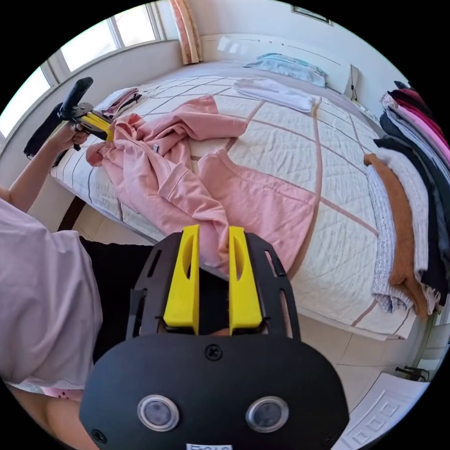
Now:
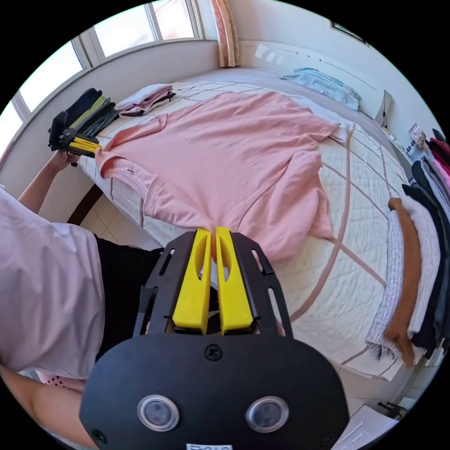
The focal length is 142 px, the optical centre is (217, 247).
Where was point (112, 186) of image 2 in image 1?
[90, 188]
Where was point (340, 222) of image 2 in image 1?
[315, 177]
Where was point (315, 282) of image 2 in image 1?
[301, 235]
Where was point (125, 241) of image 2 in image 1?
hidden
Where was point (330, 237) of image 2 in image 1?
[307, 191]
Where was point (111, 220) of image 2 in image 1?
[96, 231]
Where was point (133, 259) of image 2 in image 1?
[117, 255]
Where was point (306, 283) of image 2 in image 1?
[291, 237]
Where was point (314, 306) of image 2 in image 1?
[306, 262]
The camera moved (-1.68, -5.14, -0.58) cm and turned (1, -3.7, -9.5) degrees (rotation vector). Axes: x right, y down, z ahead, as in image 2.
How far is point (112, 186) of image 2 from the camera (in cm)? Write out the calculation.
Same point in image 1: (90, 188)
Lens distortion: too large to triangulate
Estimated depth ≈ 37.8 cm
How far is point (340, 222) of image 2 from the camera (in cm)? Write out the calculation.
Same point in image 1: (315, 177)
Lens distortion: too large to triangulate
Estimated depth ≈ 22.5 cm
